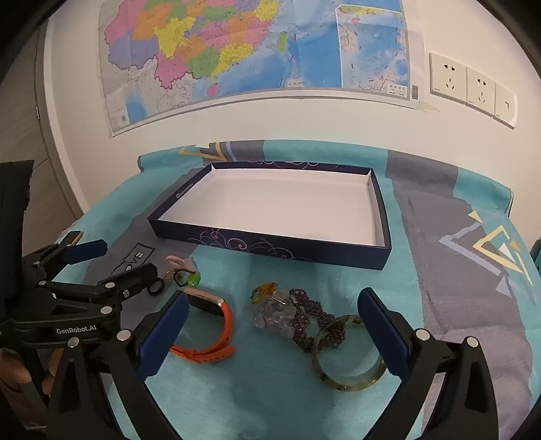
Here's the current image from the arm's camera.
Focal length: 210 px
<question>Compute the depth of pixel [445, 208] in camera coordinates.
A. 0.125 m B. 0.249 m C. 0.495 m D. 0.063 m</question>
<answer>B. 0.249 m</answer>
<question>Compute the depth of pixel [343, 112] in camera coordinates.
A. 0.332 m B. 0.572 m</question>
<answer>A. 0.332 m</answer>
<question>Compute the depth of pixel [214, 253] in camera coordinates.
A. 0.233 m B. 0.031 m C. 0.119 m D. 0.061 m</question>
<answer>A. 0.233 m</answer>
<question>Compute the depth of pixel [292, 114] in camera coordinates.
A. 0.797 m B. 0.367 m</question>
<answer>B. 0.367 m</answer>
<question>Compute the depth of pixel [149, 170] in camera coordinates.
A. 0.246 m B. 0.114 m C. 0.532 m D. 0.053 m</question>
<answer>C. 0.532 m</answer>
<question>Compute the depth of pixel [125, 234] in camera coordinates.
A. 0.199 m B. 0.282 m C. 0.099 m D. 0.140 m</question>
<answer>B. 0.282 m</answer>
